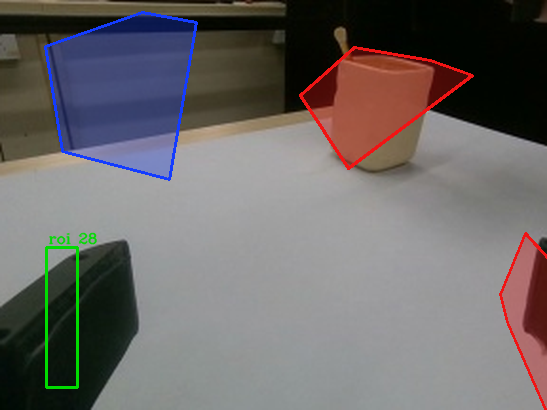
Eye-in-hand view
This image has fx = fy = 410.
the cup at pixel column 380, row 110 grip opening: 9.9cm
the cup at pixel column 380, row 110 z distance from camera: 42.2cm
